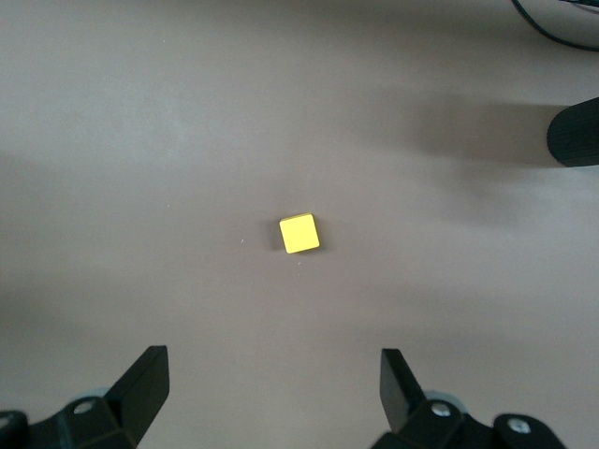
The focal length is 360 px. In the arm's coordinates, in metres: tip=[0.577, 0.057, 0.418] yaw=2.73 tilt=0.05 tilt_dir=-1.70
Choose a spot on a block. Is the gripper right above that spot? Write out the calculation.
Block: pixel (299, 233)
Where the gripper would land: (296, 249)
Offset right in the picture ≈ 0.006 m
Offset up in the picture ≈ 0.023 m
Picture right, in the arm's axes = (cos(yaw), sin(yaw)) = (cos(2.73), sin(2.73)) = (-0.916, 0.400)
Picture up, in the arm's axes = (-sin(yaw), cos(yaw)) = (-0.400, -0.916)
Move = offset right * picture right + offset up * picture up = 0.006 * (-0.916, 0.400) + 0.023 * (-0.400, -0.916) = (-0.015, -0.019) m
Target = tip + move = (0.577, 0.057) + (-0.015, -0.019) = (0.562, 0.038) m
Distance to move = sqrt((-0.015)^2 + (-0.019)^2) = 0.024 m
Lined up (within 0.02 m)? 0.024 >= 0.02, so no
